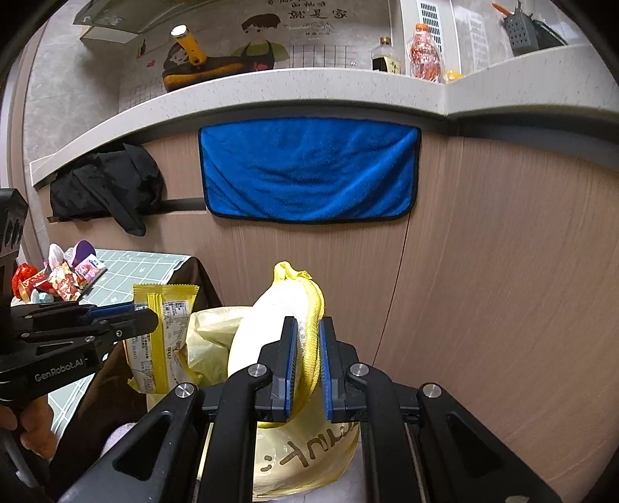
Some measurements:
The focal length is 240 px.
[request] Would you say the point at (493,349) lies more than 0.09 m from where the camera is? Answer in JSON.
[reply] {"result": true}
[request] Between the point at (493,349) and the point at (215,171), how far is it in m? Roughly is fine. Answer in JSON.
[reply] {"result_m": 0.47}
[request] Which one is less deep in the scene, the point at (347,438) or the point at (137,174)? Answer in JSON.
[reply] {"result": "point at (347,438)"}
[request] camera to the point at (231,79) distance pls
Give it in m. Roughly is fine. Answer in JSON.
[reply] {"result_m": 0.27}
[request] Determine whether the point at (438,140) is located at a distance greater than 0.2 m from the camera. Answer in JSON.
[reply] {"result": true}
